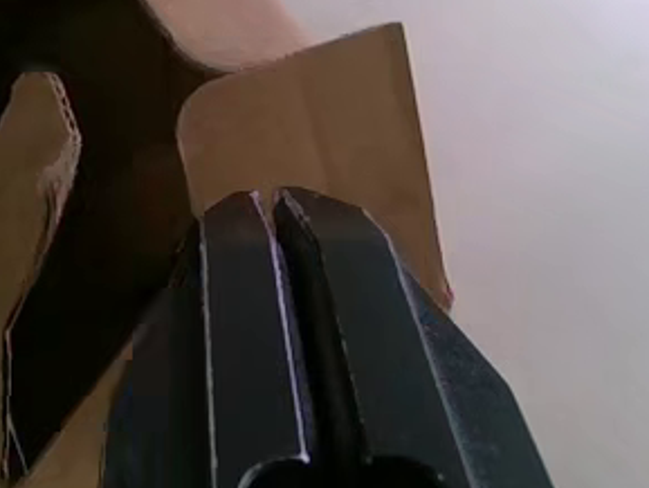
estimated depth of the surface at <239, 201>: 0.100 m.
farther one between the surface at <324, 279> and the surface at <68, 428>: The surface at <68, 428>.
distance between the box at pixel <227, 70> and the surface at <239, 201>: 0.017 m.
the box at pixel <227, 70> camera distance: 0.106 m.
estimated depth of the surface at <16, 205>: 0.091 m.
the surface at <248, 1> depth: 0.118 m.
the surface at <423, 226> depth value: 0.116 m.
